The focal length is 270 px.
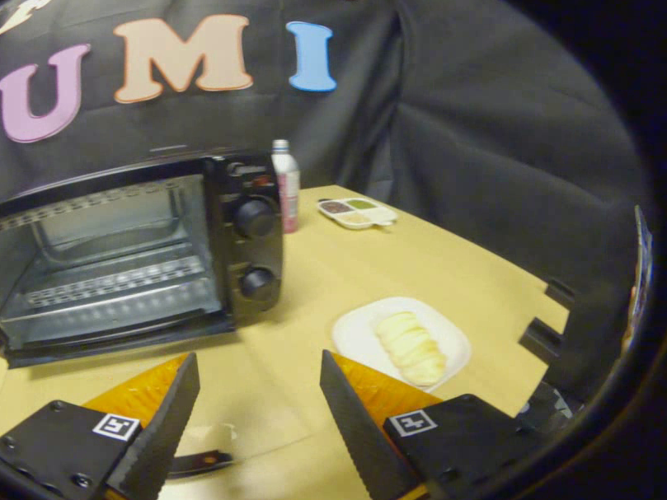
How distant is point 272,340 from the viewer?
0.866 ft

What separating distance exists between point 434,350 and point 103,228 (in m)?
0.454

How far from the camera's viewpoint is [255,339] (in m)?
0.261

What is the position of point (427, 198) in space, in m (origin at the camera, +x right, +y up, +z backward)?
(0.369, 0.221, -0.977)

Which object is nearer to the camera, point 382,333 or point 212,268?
point 212,268

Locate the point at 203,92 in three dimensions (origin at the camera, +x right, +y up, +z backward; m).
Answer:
(-0.290, 0.457, -0.504)

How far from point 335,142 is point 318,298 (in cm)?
65.1

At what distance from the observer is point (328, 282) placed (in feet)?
1.241

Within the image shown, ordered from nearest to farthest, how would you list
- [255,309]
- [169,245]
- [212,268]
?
[212,268]
[255,309]
[169,245]

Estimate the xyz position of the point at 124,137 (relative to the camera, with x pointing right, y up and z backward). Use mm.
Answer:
(-471, 322, -445)

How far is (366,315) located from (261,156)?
22.7 centimetres

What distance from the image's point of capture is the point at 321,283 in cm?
37.2

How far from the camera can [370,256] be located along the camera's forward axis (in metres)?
0.463

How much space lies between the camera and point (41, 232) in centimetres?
21.3

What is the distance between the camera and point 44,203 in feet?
0.326

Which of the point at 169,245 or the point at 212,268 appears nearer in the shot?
the point at 212,268

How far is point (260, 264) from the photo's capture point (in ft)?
0.790

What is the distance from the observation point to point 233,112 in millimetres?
580

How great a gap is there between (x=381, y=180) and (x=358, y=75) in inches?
18.31

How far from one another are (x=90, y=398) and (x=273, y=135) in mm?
767

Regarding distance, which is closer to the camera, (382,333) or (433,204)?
(382,333)

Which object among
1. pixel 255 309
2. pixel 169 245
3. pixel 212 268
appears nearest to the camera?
pixel 212 268

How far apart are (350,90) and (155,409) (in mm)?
944
